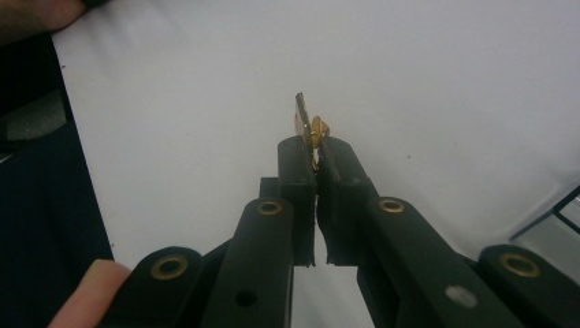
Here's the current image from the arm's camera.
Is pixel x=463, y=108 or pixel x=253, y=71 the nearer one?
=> Pixel x=463, y=108
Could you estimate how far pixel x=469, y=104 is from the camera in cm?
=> Around 18.3 cm
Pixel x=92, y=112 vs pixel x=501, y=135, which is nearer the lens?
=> Pixel x=501, y=135
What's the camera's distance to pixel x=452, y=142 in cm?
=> Around 17.1 cm
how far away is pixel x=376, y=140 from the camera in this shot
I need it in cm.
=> Around 17.8 cm
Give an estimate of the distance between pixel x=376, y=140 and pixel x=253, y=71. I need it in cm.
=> Around 10.7 cm
